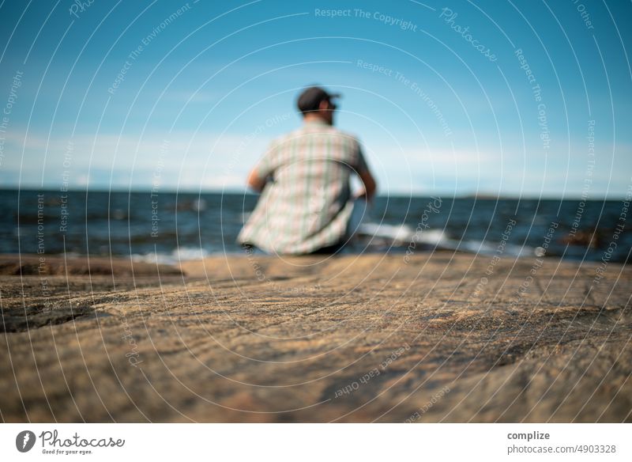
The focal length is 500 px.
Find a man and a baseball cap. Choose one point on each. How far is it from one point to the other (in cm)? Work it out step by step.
Man: at (307, 184), depth ~ 263.4 cm
Baseball cap: at (314, 98), depth ~ 262.3 cm
Offset across the image ~ 45.6 cm
Depth offset = 263.4 - 262.3 = 1.1 cm
Distance = sqrt(offset across the image**2 + depth offset**2) = sqrt(45.6**2 + 1.1**2) = 45.6 cm
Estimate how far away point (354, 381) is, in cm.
110.1
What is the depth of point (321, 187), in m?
2.64
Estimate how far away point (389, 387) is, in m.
1.09
